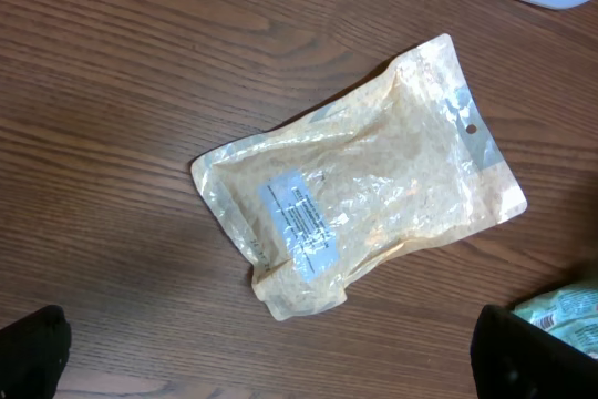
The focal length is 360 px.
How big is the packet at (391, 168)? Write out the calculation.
Real size: about 22.2 cm
Edge pixels: (237, 246), (483, 122)
Apparent size = sqrt((483 - 237)^2 + (246 - 122)^2) = 275 px
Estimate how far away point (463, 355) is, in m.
0.329
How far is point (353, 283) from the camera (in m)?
0.299
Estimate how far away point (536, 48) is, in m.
0.328
